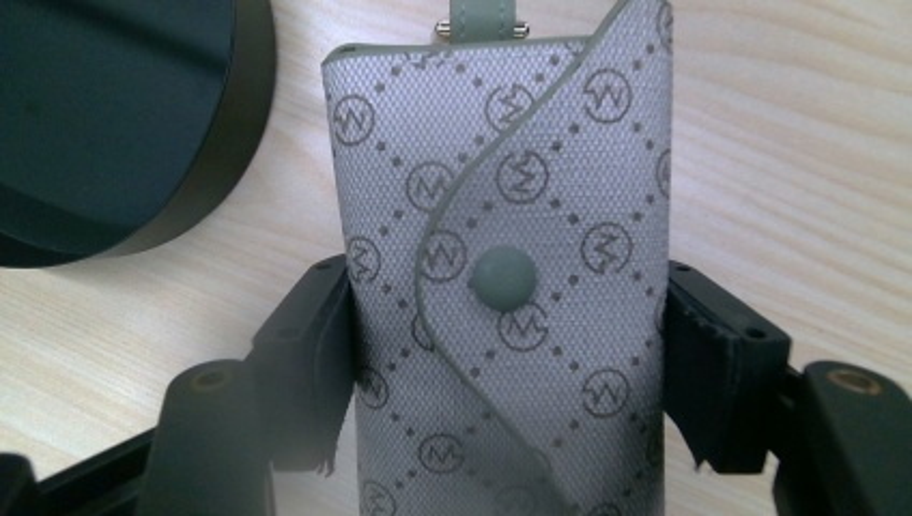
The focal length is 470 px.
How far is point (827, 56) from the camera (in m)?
0.156
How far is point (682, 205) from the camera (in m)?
0.164
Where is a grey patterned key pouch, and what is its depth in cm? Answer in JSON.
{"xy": [502, 136], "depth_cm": 6.4}
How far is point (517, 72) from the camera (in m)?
0.065
